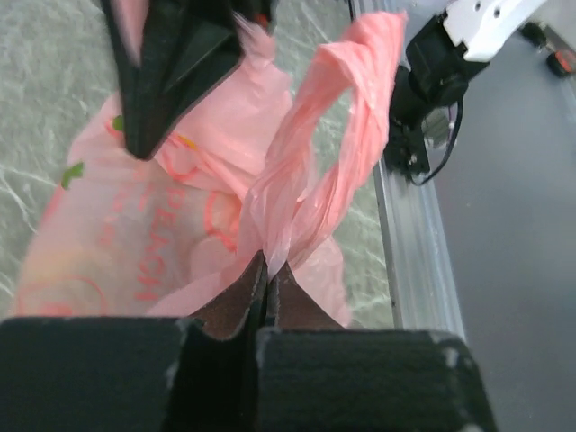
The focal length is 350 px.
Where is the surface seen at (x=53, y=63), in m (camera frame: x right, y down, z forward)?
(-0.254, -0.169, 0.379)

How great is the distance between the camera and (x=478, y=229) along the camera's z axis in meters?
0.506

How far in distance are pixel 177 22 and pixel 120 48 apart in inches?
1.16

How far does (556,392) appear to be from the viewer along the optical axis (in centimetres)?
44.9

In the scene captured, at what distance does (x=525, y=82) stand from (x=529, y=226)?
34.2 centimetres

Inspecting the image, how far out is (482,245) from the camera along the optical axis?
0.498m

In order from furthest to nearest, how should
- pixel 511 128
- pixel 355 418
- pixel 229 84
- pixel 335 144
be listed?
pixel 511 128 → pixel 335 144 → pixel 229 84 → pixel 355 418

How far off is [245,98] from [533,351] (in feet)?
1.618

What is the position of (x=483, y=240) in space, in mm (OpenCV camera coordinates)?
(283, 32, 503)

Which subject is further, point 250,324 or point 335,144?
point 335,144

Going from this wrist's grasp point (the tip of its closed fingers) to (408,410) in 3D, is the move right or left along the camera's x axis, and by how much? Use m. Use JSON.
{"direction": "right", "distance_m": 0.016}

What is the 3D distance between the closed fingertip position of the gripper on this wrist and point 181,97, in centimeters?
10.0

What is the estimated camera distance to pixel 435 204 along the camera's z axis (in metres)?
0.495

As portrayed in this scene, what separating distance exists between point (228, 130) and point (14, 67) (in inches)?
11.56

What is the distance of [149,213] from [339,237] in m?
0.227

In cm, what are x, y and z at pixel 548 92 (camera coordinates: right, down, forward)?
(54.4, -26.2, 72.3)

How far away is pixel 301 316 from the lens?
0.083 m

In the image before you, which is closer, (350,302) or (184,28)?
(184,28)

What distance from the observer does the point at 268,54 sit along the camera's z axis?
0.199 meters

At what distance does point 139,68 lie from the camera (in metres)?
0.153

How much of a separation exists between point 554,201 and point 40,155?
0.744 metres

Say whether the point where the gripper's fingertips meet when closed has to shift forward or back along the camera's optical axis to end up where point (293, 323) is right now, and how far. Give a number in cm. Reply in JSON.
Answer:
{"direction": "back", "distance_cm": 7.2}

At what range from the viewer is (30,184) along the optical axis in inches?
12.94

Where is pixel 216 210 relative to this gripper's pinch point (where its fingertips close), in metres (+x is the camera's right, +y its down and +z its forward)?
(-0.052, -0.024, 0.140)

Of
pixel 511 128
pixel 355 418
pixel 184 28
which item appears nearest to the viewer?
pixel 355 418

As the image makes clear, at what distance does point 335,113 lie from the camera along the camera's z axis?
0.494 meters

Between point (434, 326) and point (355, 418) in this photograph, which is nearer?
point (355, 418)
